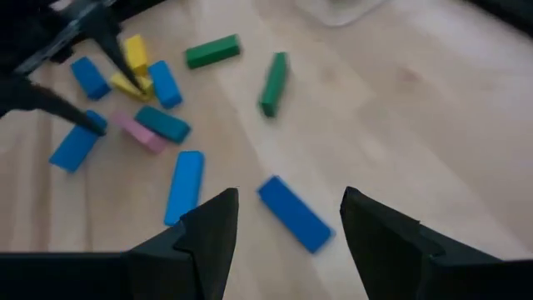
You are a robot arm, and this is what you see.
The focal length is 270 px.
Suppose a depth-based mist overlay is applied to the picture. Which of the green block @ column 208, row 53 or the blue block @ column 311, row 232 would be hidden more by the mist?
Answer:
the green block
In this frame rotated by 180 degrees, is the blue block @ column 311, row 232 to the right or left of the pink block @ column 152, row 141?
Answer:
left
Pulled directly away from the camera, would the green block @ column 208, row 53 lead the way ahead of the blue block @ column 311, row 232?
Answer:
yes
If the green block @ column 208, row 53 is pushed straight away from the blue block @ column 311, row 232, which way does the green block @ column 208, row 53 slide in the image, right or left?
Answer:
left
If the robot must leave behind whichever item appears nearer the bottom of the photo, which of the blue block @ column 311, row 232 or the pink block @ column 152, row 141 does it take?
Answer:
the pink block
